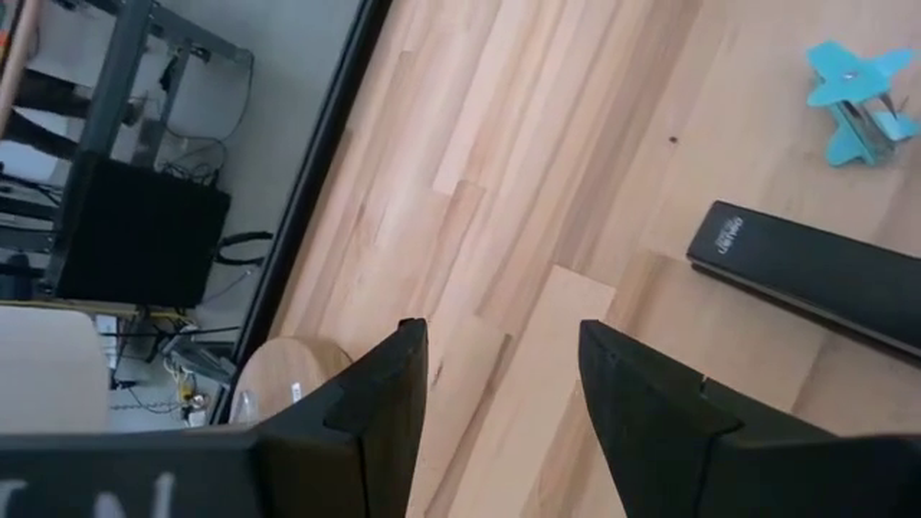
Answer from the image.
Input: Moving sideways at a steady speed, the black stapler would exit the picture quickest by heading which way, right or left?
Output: Right.
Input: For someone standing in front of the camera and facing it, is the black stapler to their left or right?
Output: Left.
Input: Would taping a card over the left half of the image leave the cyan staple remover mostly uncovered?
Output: Yes.
